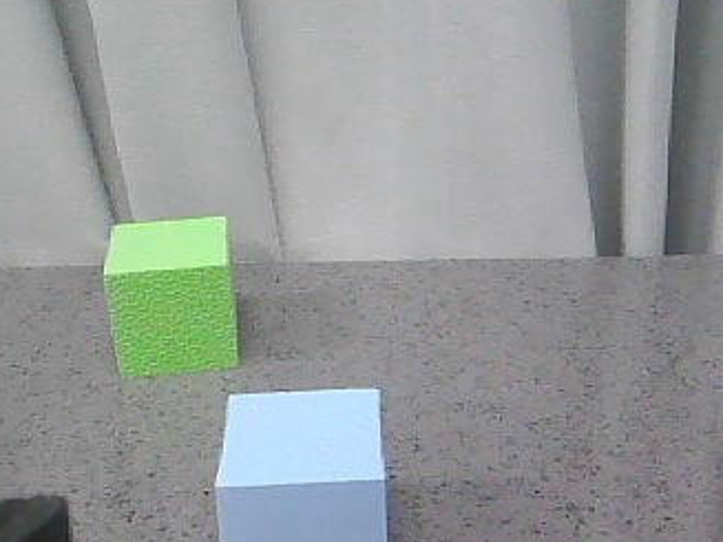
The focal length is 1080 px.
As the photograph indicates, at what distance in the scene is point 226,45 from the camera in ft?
2.043

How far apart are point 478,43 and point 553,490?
277 mm

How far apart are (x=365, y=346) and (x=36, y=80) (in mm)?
247

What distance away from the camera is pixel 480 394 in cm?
53.3

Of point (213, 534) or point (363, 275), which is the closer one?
point (213, 534)

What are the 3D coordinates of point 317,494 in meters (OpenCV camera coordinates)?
(-0.016, 0.078, 0.379)

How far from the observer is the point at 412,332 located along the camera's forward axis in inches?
23.35

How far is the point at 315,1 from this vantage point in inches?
24.69

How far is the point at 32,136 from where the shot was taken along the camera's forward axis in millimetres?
653

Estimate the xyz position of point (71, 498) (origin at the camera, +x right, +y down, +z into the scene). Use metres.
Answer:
(-0.125, 0.099, 0.474)

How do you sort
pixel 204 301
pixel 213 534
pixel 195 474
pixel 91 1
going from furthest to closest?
1. pixel 91 1
2. pixel 204 301
3. pixel 195 474
4. pixel 213 534

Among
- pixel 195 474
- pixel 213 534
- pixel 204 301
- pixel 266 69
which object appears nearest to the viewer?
pixel 213 534

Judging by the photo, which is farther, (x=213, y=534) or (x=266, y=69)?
(x=266, y=69)

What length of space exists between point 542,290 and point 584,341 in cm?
6.4

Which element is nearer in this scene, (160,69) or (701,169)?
(160,69)

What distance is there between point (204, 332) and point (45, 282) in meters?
0.161

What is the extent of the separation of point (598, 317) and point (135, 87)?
0.958 feet

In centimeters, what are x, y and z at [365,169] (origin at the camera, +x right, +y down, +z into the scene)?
(0.3, -6.2, 66.4)

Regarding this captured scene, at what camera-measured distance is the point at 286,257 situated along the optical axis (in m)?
0.690

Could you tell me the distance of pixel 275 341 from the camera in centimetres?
59.0

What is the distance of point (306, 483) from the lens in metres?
0.378

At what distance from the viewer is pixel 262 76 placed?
64.9cm

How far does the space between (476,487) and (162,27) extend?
1.038 ft
